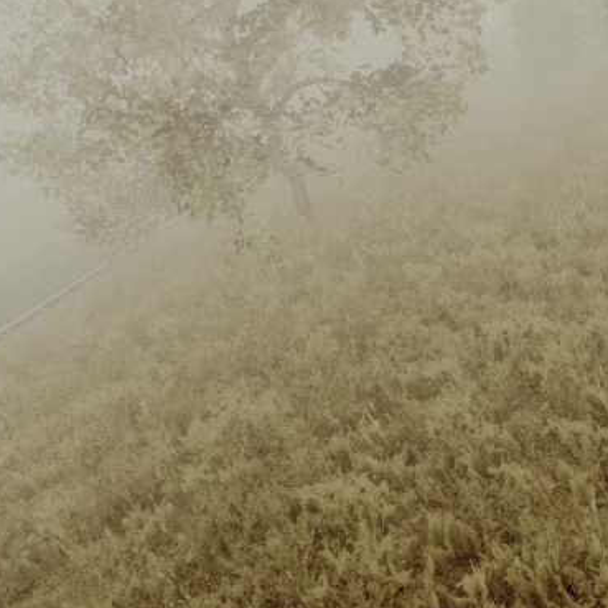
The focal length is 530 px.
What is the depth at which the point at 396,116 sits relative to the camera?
30.7 feet

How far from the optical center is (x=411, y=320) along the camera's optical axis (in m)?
6.26

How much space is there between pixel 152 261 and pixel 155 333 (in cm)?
569

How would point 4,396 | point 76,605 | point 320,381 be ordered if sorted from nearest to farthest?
point 76,605 → point 320,381 → point 4,396

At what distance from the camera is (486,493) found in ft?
15.0

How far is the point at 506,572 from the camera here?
3.76 metres

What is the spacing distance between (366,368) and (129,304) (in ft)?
24.6

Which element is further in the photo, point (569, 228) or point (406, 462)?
point (569, 228)

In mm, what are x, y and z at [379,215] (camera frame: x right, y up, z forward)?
(1519, 1793, 10287)

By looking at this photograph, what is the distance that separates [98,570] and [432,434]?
114 inches

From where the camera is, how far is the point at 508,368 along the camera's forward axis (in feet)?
17.5

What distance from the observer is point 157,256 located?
13.8 m

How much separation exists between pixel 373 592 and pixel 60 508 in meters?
3.32

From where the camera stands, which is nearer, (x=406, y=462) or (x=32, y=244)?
(x=406, y=462)

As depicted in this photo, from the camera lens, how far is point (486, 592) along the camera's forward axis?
356cm

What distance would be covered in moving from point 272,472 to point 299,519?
1.15 metres

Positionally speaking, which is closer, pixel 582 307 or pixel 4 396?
pixel 582 307

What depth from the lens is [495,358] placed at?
6093mm

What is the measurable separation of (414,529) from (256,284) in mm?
5729

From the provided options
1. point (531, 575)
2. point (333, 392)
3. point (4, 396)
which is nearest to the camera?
point (531, 575)

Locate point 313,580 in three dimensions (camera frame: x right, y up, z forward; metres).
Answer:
(0.08, -1.91, 3.87)

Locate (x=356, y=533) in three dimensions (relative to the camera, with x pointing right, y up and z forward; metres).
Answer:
(0.44, -1.85, 4.49)

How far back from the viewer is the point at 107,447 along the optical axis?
7.21 metres
